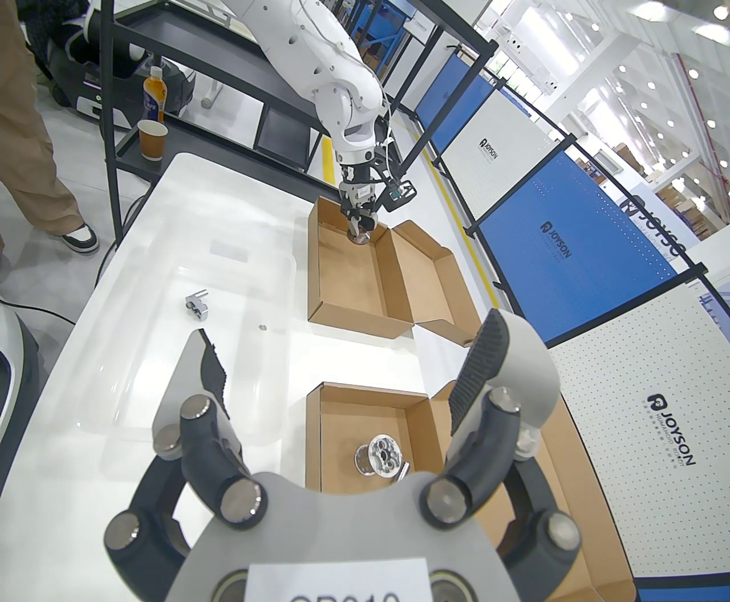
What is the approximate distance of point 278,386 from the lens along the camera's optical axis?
1.385 ft

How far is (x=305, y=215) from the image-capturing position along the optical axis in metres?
0.659

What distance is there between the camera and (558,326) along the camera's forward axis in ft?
6.487

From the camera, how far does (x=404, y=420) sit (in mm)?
490

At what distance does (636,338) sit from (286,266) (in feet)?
6.746

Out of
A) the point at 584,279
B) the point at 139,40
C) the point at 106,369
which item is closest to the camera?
the point at 106,369

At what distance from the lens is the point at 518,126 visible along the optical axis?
2638 millimetres

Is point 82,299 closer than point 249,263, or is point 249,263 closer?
point 249,263

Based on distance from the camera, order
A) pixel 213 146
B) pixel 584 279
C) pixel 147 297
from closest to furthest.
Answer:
pixel 147 297 → pixel 213 146 → pixel 584 279

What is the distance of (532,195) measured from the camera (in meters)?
2.374

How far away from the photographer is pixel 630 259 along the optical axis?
1719 mm

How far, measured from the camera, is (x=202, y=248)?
18.68 inches

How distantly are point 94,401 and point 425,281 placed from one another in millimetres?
661

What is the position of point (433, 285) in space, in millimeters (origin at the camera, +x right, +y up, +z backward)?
(200, 16, -737)

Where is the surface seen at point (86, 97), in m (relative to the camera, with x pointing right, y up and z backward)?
(-1.292, 0.926, -1.175)

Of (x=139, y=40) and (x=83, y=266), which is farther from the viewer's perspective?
(x=83, y=266)

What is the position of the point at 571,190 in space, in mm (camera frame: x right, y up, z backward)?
(1737, 823, -2135)

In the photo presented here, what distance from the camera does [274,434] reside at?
38.2 centimetres

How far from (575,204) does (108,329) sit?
2.797 m

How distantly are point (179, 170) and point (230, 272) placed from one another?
0.825 ft

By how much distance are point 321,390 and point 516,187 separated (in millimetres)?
2822

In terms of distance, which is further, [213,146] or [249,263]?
[213,146]

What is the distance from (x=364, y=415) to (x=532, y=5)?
4.853 m
